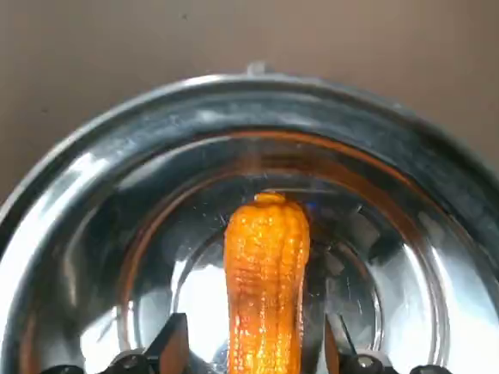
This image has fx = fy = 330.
Input: Tell me the along-axis distance from the gripper's tips to the orange corn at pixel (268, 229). (Unit: centimeters) Digits only.
Output: 2.5
Input: Measure the sideways offset of the orange corn from the jaws. (Unit: centimeters) Digits only. Use signs: + is right.
Output: 0.4
Input: Am I supposed to move up or down in my camera frame to point at the orange corn?
Output: up
